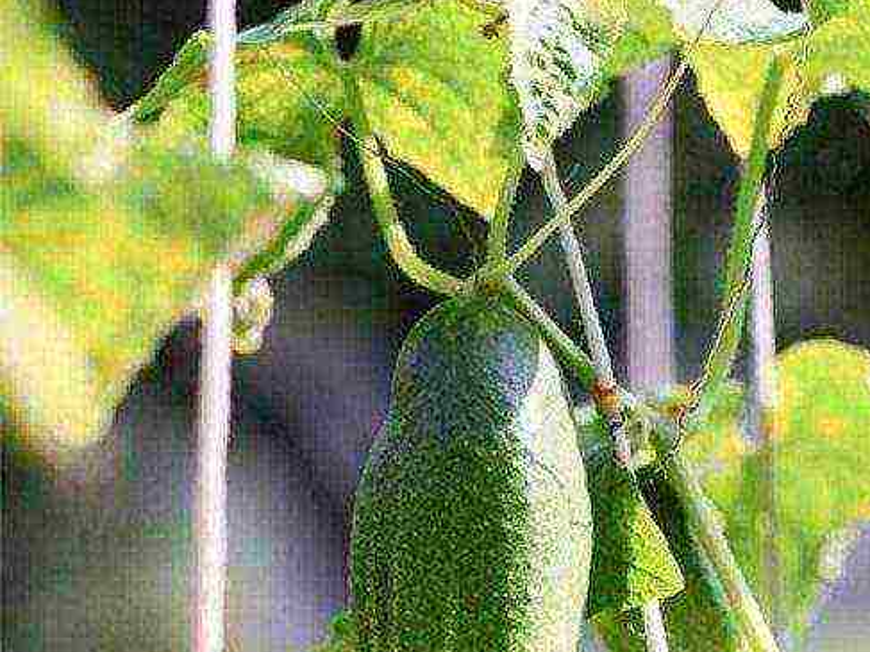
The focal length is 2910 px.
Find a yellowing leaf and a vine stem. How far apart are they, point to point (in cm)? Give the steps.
Yellowing leaf: at (442, 99), depth: about 79.0 cm
Vine stem: at (749, 615), depth: about 77.3 cm
Gap across the image: about 16.1 cm
Depth gap = 79.0 - 77.3 = 1.7 cm
Straight-line distance = sqrt(gap across the image^2 + depth gap^2) = sqrt(16.1^2 + 1.7^2) = 16.2 cm
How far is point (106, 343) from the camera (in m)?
0.425
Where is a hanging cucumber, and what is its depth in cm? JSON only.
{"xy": [468, 560], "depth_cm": 68.3}
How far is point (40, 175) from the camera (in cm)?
41.4
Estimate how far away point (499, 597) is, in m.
0.683
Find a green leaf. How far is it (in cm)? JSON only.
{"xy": [556, 24], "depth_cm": 64.4}
